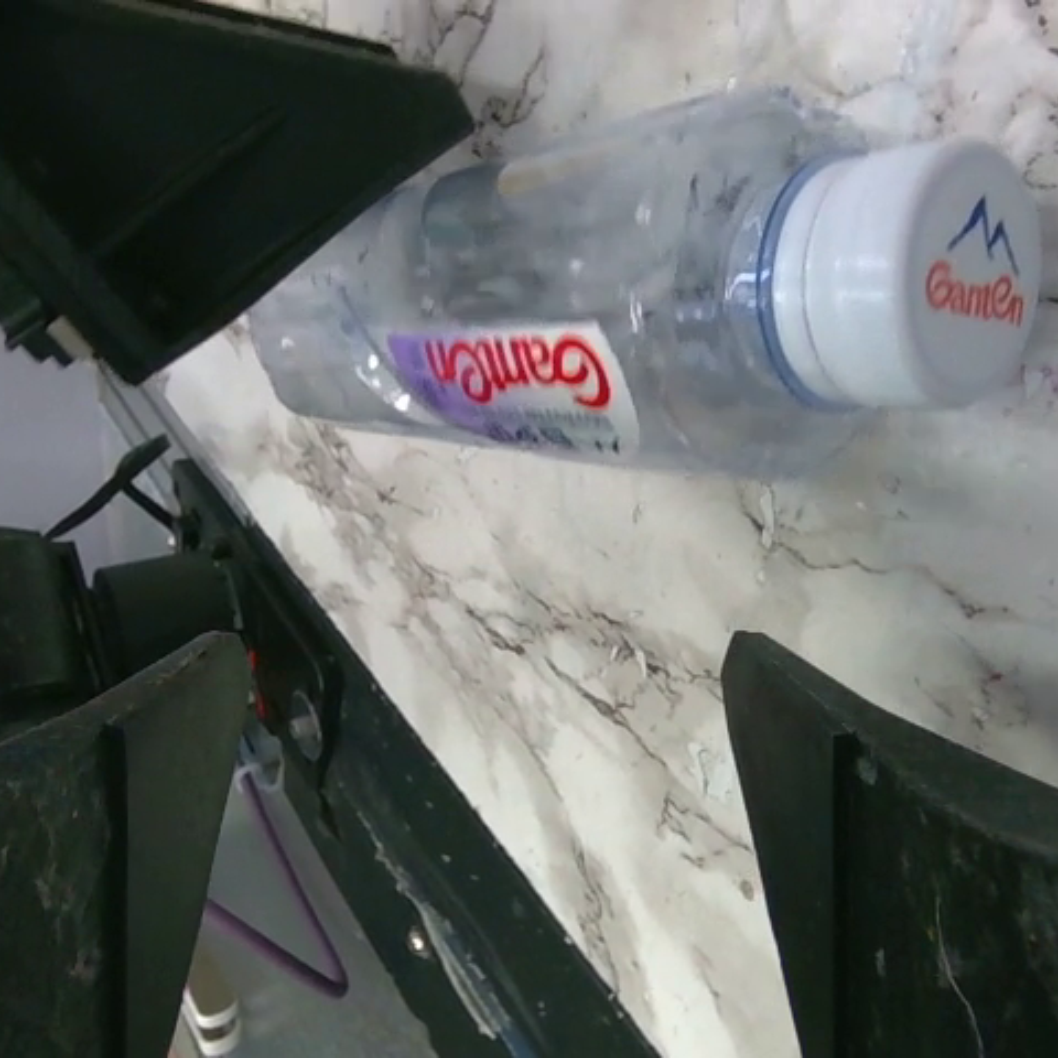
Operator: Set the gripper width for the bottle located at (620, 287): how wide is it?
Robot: About 5.1 cm across.
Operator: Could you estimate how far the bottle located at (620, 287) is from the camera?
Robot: Around 13.0 cm.
